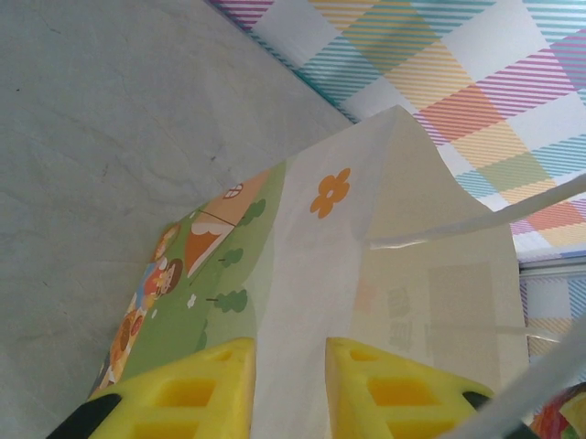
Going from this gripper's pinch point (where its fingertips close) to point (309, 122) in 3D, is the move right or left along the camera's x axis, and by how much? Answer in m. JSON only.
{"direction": "right", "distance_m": 0.029}

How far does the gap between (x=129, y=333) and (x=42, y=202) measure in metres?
0.132

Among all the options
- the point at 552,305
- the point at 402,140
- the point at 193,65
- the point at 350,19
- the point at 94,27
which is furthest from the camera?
the point at 552,305

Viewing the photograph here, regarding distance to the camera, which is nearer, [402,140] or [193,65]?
[402,140]

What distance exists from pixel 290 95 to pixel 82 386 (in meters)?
0.410

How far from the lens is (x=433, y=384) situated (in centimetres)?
6.6

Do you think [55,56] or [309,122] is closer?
[55,56]

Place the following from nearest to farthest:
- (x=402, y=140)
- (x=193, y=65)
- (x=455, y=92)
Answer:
(x=402, y=140)
(x=193, y=65)
(x=455, y=92)

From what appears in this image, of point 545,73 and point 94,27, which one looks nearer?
point 94,27

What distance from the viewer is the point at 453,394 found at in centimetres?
6.2

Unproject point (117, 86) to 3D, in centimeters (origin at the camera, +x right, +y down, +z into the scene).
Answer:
(-16.7, -13.2, 35.0)

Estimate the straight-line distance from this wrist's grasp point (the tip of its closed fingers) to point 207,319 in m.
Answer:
0.100

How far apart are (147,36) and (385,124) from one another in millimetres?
336

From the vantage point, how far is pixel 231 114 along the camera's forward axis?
0.429 m

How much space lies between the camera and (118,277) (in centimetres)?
31.5

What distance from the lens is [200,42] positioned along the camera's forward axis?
42.2 cm

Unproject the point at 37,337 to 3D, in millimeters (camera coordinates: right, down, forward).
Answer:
(-191, 89, 271)

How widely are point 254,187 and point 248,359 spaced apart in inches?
6.06

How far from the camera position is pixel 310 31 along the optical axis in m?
0.473

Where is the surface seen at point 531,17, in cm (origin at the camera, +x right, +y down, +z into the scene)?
(27.2, -22.7, 39.7)

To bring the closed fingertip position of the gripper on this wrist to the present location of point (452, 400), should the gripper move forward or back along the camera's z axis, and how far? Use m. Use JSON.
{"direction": "back", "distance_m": 0.032}

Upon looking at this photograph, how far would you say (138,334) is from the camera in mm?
247

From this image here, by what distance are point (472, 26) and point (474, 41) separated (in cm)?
2.1

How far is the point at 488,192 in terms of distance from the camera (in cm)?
68.6

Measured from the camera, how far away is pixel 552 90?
468 mm

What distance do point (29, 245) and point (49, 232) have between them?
0.017m

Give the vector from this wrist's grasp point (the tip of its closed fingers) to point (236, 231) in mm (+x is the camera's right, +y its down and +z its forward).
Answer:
(-30, -29, 116)
